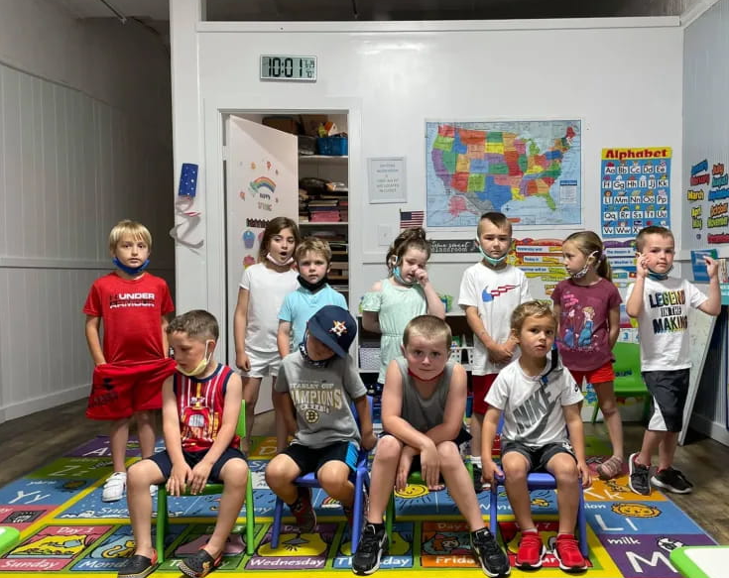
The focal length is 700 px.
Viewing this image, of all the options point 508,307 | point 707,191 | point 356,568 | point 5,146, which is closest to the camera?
point 356,568

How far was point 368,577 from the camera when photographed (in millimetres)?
2121

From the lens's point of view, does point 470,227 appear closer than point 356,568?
No

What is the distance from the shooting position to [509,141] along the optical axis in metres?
4.40

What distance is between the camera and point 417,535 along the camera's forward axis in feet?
8.07

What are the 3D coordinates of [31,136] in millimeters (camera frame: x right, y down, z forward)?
(-2384, -1092, 5157)

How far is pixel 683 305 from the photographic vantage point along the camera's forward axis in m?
3.02

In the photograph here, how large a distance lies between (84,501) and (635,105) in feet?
12.5

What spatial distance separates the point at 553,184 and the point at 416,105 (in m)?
1.01

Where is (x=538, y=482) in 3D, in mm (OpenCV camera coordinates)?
(557, 621, 2198)

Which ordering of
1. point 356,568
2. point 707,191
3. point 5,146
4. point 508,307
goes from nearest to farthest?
1. point 356,568
2. point 508,307
3. point 707,191
4. point 5,146

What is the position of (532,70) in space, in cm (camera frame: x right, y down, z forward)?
(106, -138, 441)

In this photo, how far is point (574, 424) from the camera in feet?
7.54

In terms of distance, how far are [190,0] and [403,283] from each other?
8.51ft

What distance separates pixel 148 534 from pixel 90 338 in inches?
41.4

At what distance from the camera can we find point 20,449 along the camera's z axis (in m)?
3.94

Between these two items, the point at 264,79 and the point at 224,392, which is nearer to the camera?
the point at 224,392

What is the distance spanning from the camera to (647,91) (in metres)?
4.35

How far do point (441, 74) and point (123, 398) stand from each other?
2792 mm

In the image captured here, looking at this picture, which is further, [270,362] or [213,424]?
[270,362]

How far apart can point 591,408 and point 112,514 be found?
290 cm

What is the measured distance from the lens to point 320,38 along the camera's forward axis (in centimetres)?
448

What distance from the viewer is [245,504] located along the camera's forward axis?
253 cm
